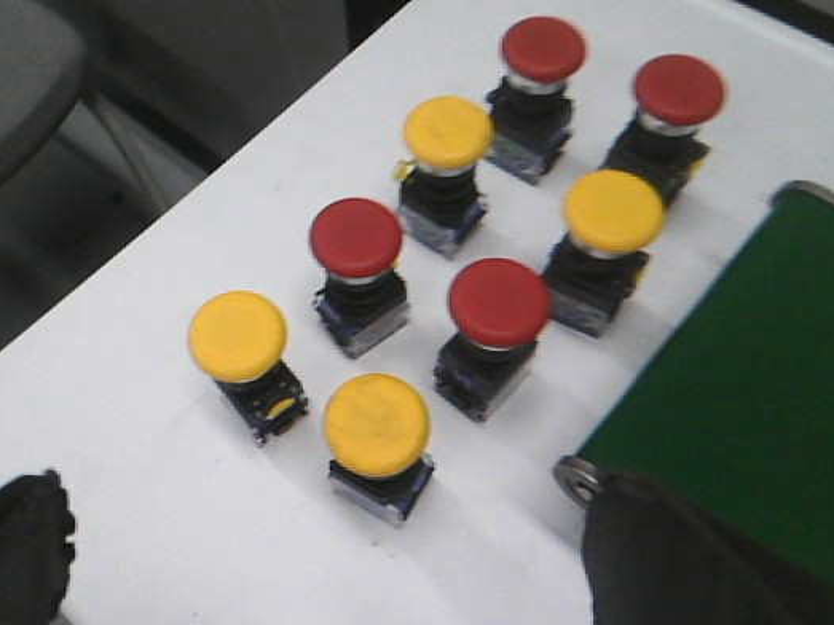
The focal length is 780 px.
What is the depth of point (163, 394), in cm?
36.7
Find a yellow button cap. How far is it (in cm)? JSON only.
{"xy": [611, 208], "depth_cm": 30.7}
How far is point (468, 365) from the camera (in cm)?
31.9
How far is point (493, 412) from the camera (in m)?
0.35
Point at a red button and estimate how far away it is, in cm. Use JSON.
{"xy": [498, 303], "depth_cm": 29.2}
